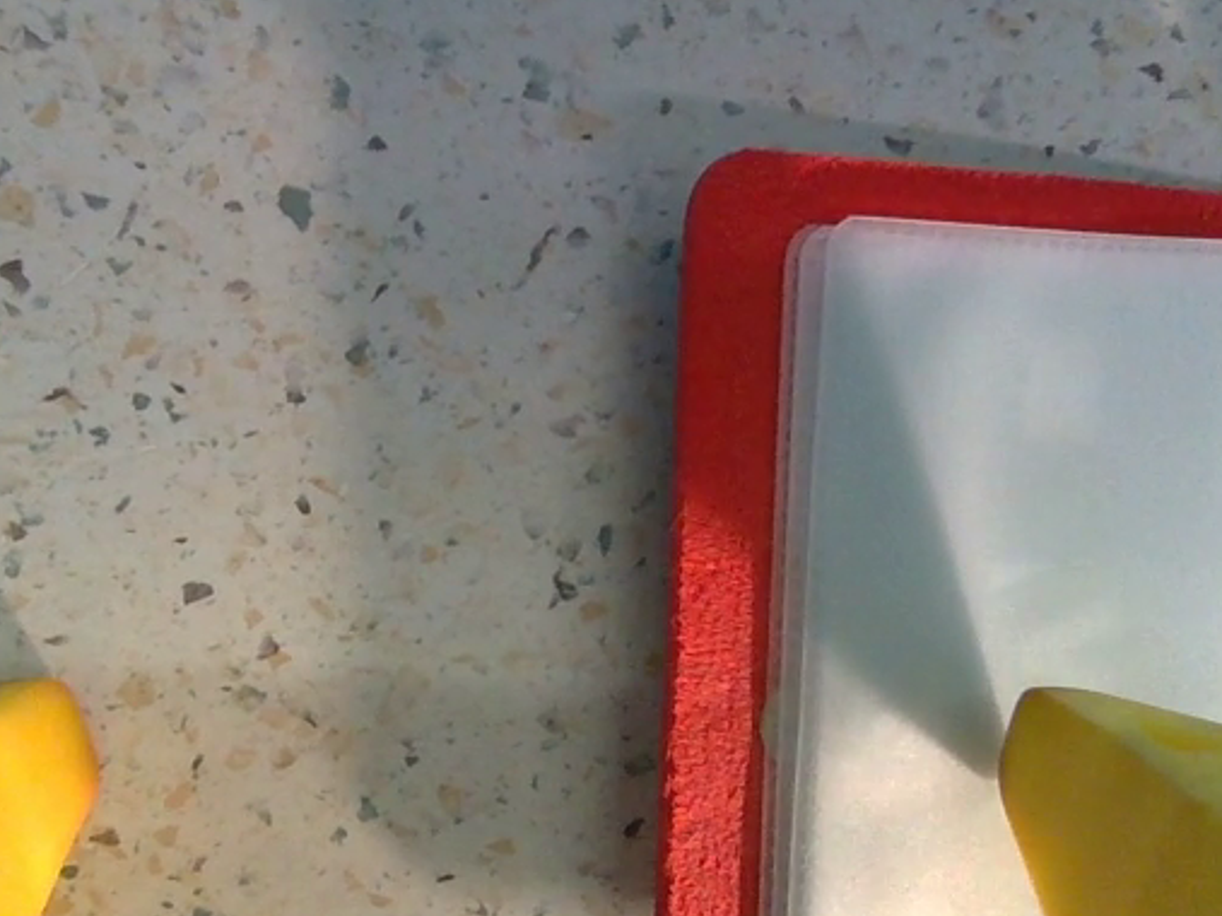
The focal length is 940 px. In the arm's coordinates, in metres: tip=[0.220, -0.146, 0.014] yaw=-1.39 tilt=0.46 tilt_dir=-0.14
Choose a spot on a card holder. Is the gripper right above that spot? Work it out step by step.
Card holder: at (729, 538)
Going straight down, the gripper lands at: (527, 714)
Gap right in the image ≈ 0.020 m
Gap up in the image ≈ 0.020 m
Image right, in the arm's axes = (cos(yaw), sin(yaw)) = (cos(-1.39), sin(-1.39)) = (0.180, -0.984)
Image up, in the arm's axes = (-sin(yaw), cos(yaw)) = (0.984, 0.180)
Move = gap right × image right + gap up × image up = 0.020 × (0.180, -0.984) + 0.020 × (0.984, 0.180) = (0.023, -0.016) m
New position = tip + move = (0.220, -0.146) + (0.023, -0.016) = (0.243, -0.162) m
Distance to move = √(0.023² + (-0.016)²) = 0.028 m
Lined up (within 0.02 m)? 0.028 ≥ 0.02, so no
